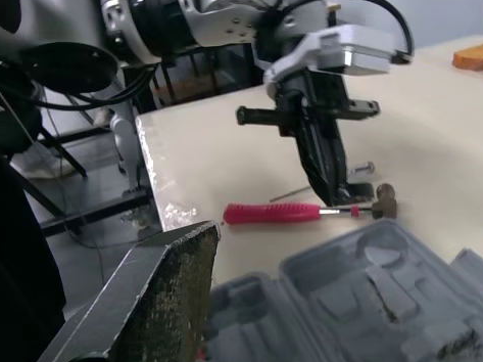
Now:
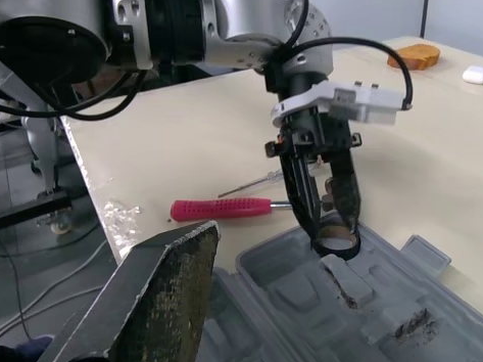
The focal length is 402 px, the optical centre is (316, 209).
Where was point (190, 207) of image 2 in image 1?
[242, 210]
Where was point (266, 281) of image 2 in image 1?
[308, 289]
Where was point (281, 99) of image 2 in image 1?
moved
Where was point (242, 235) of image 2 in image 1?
[289, 241]
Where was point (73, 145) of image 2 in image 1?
[144, 148]
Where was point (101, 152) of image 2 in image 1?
[167, 157]
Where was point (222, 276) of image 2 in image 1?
[264, 281]
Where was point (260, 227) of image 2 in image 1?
[308, 234]
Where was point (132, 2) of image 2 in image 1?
moved
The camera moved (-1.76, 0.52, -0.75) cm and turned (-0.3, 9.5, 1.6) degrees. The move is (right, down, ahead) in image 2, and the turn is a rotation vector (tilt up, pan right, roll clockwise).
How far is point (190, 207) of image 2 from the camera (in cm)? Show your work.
In image 1: (242, 210)
Lens distortion: small
Corrected for the turn = (242, 210) rotated by (0.3, -9.5, -1.6) degrees = (170, 211)
Parallax in x = 170 - 190 = -20 px
Pixels from centre = 170 - 316 = -146 px
Depth = (focal length × move right - pixels from centre × move ahead) / parallax = (402 × (-1.76) - (-146) × (-0.75)) / (-20) = (-707.52 - 109.5) / (-20) = -817.02 / (-20) = 40.9 cm
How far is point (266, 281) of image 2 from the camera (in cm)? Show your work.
In image 1: (308, 289)
Lens distortion: small
Corrected for the turn = (308, 289) rotated by (0.3, -9.5, -1.6) degrees = (243, 289)
Parallax in x = 243 - 266 = -23 px
Pixels from centre = 243 - 316 = -73 px
Depth = (focal length × move right - pixels from centre × move ahead) / parallax = (402 × (-1.76) - (-73) × (-0.75)) / (-23) = (-707.52 - 54.75) / (-23) = -762.27 / (-23) = 33.1 cm
